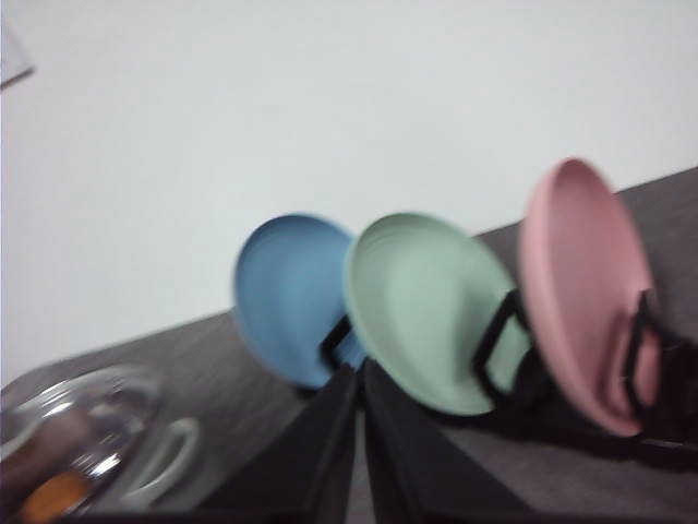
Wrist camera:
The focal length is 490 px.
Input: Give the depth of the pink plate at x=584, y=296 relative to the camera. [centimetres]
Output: 39.9 cm.
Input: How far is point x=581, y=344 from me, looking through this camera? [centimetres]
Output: 37.3 cm.
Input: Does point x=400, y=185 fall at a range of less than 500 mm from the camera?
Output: No.
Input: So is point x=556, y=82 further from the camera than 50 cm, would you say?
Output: Yes.
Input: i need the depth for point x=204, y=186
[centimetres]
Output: 78.3 cm.
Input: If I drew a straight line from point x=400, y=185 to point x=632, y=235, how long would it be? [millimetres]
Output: 371 mm.
